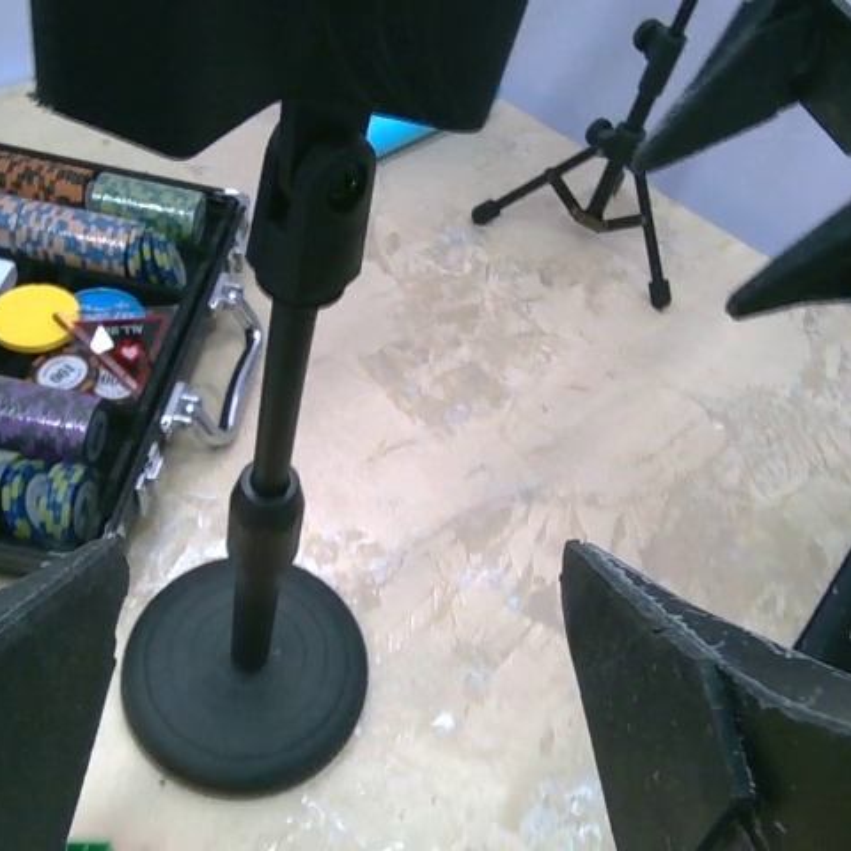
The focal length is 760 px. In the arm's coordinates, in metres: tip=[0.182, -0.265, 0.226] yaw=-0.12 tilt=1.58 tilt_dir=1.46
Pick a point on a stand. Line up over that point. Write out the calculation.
Stand: pixel (243, 660)
Spot straight below the gripper: (277, 847)
Error right in the picture ≈ -0.022 m
Error up in the picture ≈ 0.066 m
Picture right, in the arm's axes = (cos(yaw), sin(yaw)) = (cos(-0.12), sin(-0.12)) = (0.993, -0.120)
Picture up, in the arm's axes = (-sin(yaw), cos(yaw)) = (0.120, 0.993)
Move = error right · picture right + error up · picture up = -0.022 · (0.993, -0.120) + 0.066 · (0.120, 0.993) = (-0.014, 0.068) m
New position = tip + move = (0.182, -0.265) + (-0.014, 0.068) = (0.168, -0.197) m
Length of the move = √((-0.014)² + 0.068²) = 0.069 m
Lined up to begin with (within 0.02 m)? 0.069 ≥ 0.02, so no
